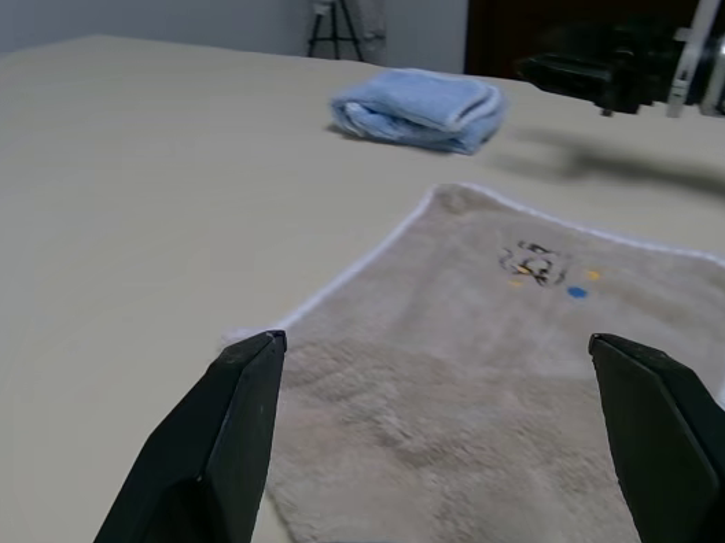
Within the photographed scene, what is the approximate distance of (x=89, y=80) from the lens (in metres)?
0.832

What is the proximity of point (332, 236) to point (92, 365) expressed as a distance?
0.599 feet

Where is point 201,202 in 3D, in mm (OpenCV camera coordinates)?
(-137, -59, 467)

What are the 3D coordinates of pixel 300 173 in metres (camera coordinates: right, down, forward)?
(-0.057, -0.090, 0.507)

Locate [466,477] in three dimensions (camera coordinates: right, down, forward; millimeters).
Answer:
(45, 89, 227)

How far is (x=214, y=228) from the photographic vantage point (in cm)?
42.7

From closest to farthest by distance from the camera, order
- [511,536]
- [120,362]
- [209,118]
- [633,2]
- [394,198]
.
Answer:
1. [511,536]
2. [120,362]
3. [394,198]
4. [209,118]
5. [633,2]

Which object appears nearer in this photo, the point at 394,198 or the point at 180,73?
the point at 394,198

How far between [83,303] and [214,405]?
0.310m

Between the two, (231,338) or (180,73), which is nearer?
(231,338)

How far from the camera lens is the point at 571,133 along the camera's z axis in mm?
567

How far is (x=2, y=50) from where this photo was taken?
3.294 feet

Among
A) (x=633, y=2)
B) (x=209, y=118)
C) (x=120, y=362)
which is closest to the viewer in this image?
(x=120, y=362)

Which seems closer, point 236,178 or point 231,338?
point 231,338

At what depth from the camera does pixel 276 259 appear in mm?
385

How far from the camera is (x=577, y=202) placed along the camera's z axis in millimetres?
440

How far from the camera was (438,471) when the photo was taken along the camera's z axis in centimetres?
23.1

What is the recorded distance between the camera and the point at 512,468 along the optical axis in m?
0.230

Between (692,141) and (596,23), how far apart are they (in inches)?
7.63

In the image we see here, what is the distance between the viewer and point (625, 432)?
9.7 cm

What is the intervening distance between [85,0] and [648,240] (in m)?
1.209

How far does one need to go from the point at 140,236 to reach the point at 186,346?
0.483 feet

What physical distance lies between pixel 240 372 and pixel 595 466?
0.193 meters
